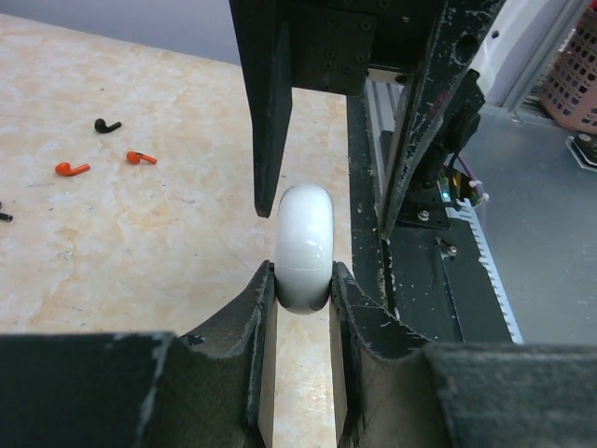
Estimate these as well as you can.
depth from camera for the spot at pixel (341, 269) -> 145 mm
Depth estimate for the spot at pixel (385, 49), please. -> 165 mm
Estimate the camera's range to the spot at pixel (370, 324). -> 93 mm
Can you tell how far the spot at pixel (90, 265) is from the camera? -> 321 mm
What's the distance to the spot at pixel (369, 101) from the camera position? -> 639 mm
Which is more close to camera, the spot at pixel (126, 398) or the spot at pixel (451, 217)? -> The spot at pixel (126, 398)
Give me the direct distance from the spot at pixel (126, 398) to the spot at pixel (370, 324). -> 70 mm
